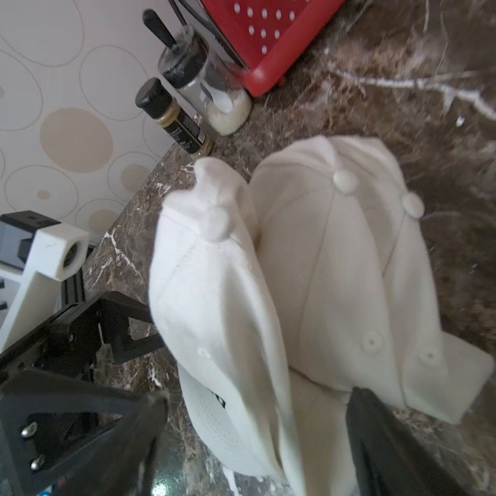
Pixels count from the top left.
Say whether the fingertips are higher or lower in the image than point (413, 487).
Higher.
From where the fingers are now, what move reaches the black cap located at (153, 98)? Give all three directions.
Left 12.8 centimeters, then up 8.7 centimeters, then forward 30.7 centimeters.
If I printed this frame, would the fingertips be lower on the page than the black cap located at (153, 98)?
Yes.
